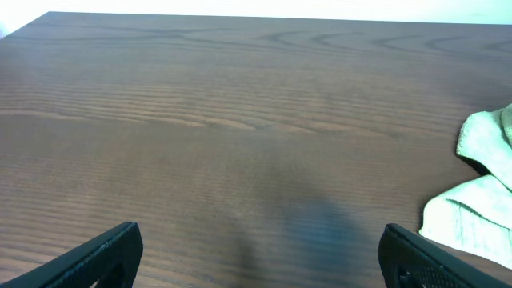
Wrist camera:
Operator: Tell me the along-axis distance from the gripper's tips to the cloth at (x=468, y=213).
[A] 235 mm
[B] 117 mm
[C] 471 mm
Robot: B
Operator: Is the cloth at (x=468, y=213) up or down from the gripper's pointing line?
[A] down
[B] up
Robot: A
